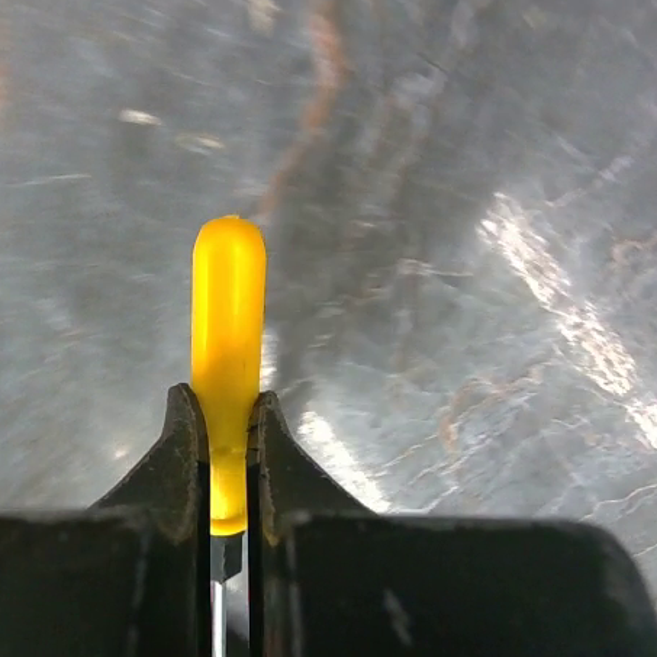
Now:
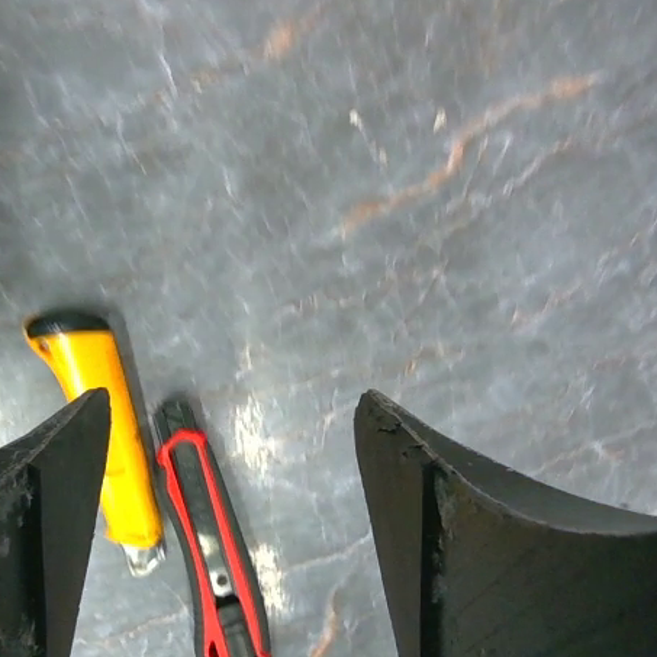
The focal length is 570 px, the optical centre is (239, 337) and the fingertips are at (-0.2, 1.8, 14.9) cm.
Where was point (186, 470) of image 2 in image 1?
out of view
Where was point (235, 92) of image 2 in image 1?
out of view
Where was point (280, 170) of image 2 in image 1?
[94, 259]
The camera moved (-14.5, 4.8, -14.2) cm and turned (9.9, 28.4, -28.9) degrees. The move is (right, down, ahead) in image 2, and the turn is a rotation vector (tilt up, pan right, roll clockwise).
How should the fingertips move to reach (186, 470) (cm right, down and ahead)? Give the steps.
Same point in image 1: out of view, so can't triangulate
Depth by eye ≈ 28.7 cm
Right of the camera = (x - centre x) · depth / focal length = (186 - 239) · 28.7 / 570 = -2.7 cm
Down from the camera = (y - centre y) · depth / focal length = (470 - 337) · 28.7 / 570 = 6.7 cm
From the fingertips = (right, down, depth) - fingertips = (-2.7, 6.7, 28.7) - (-0.2, 1.8, 14.9) = (-2.5, 4.9, 13.8) cm
Would the fingertips close on that exact spot? no
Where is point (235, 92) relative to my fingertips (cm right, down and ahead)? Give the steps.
Same point in image 1: out of view, so can't triangulate
Depth by eye ≈ 29.5 cm
Right of the camera = (x - centre x) · depth / focal length = (235 - 239) · 29.5 / 570 = -0.2 cm
Down from the camera = (y - centre y) · depth / focal length = (92 - 337) · 29.5 / 570 = -12.7 cm
From the fingertips = (right, down, depth) - fingertips = (-0.2, -12.7, 29.5) - (-0.2, 1.8, 14.9) = (0.0, -14.5, 14.6) cm
Would the fingertips close on that exact spot? no
